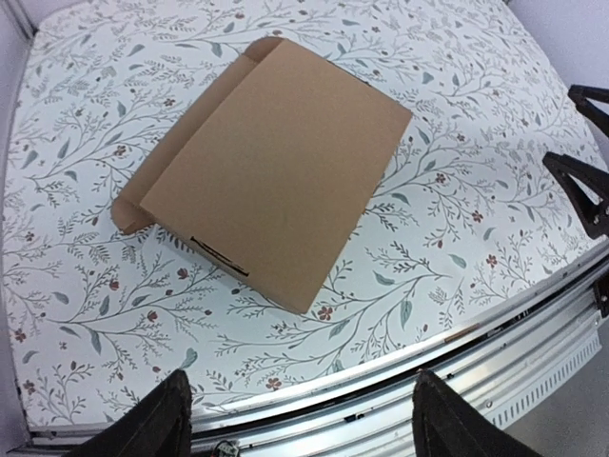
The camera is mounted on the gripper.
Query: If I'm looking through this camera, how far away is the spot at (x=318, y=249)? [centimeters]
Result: 29.0 centimeters
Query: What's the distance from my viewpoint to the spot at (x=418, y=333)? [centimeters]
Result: 34.1 centimeters
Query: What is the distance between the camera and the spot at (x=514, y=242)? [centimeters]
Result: 39.5 centimeters
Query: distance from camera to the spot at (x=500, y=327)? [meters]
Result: 0.355 meters
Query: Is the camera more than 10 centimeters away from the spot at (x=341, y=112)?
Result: yes
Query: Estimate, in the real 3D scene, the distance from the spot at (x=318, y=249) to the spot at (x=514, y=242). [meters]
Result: 0.307 meters
